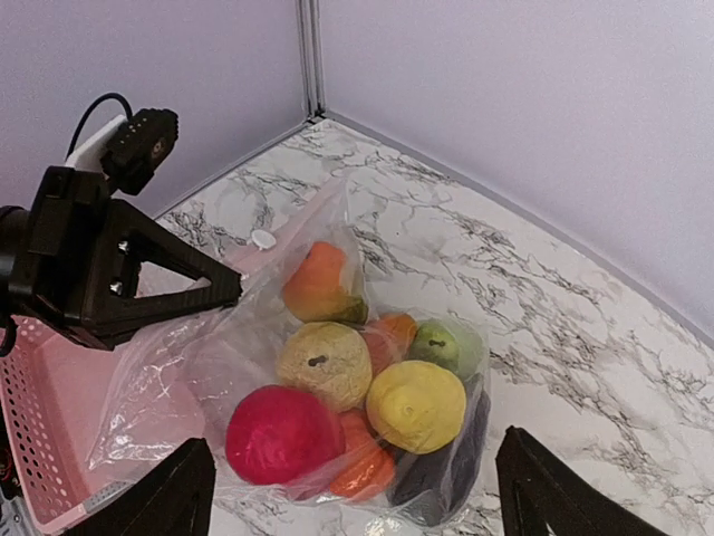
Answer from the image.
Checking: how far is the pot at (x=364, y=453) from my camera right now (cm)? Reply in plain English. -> This image doesn't seem to have a pot in it.
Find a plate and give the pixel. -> I can't spot any plate.
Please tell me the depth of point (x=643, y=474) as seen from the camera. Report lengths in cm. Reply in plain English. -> From the viewpoint of this photo, point (x=643, y=474) is 29.5 centimetres away.
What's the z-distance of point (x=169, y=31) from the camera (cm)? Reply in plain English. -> Point (x=169, y=31) lies at roughly 46.7 centimetres from the camera.
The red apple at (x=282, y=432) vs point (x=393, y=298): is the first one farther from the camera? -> No.
